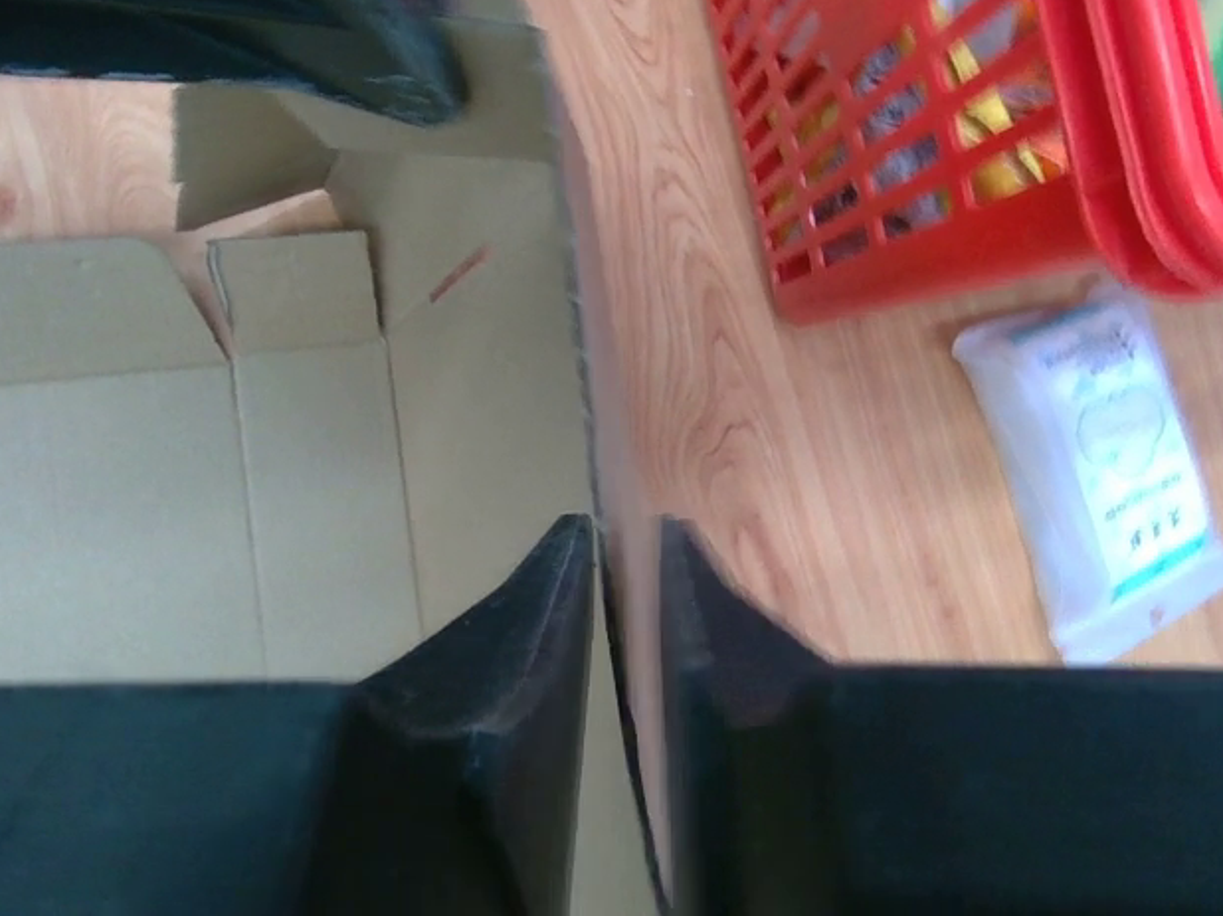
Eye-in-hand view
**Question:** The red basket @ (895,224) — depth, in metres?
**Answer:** 0.26 m, roughly.

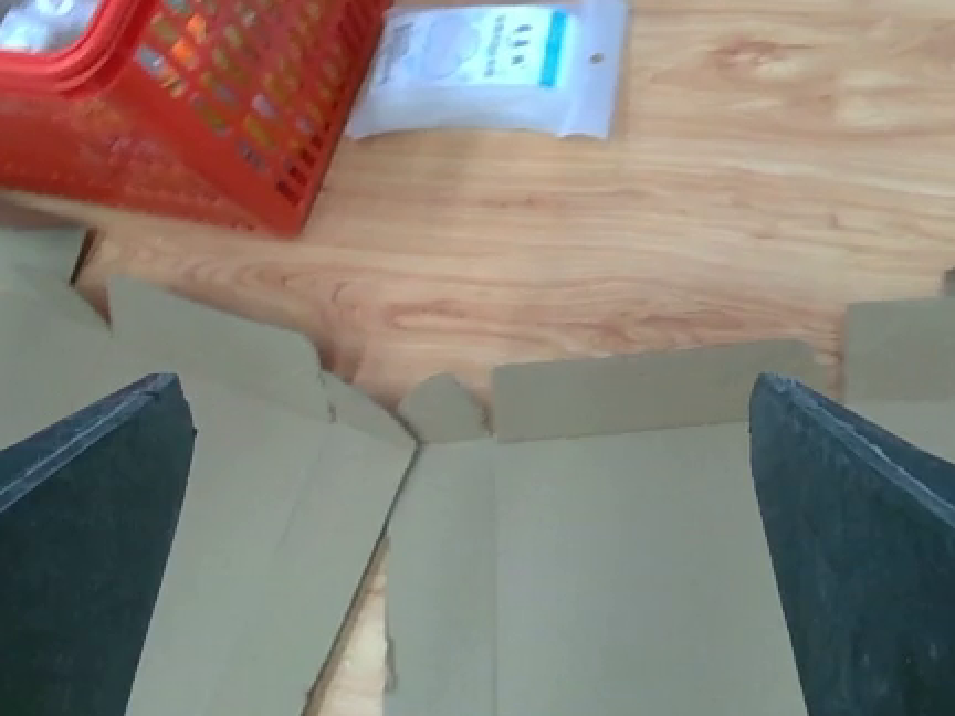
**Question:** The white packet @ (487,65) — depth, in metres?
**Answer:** 0.58 m, roughly.

